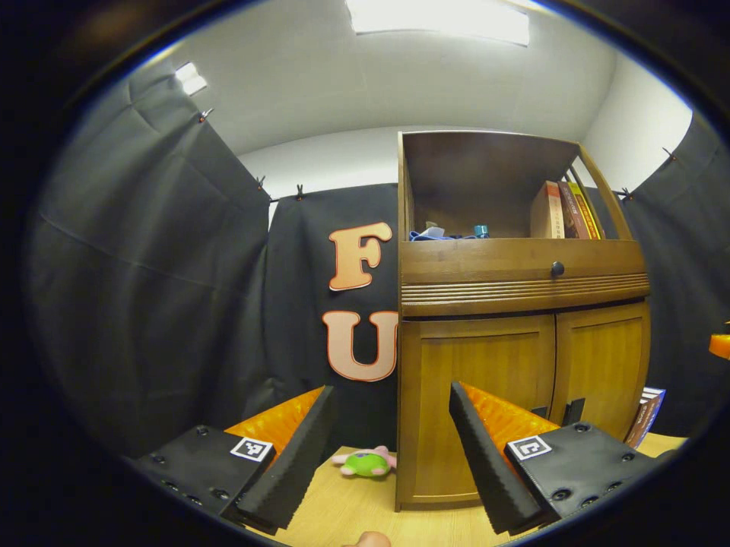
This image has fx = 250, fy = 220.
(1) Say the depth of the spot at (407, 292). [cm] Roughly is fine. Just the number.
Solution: 40
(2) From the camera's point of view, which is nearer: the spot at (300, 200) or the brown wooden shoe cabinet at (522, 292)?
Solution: brown wooden shoe cabinet at (522, 292)
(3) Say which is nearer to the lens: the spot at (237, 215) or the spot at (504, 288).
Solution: spot at (504, 288)
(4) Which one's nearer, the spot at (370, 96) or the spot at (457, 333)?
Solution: spot at (457, 333)
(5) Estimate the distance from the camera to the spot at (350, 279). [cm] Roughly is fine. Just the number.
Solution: 102
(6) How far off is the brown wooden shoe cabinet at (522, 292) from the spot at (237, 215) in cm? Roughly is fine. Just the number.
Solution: 99
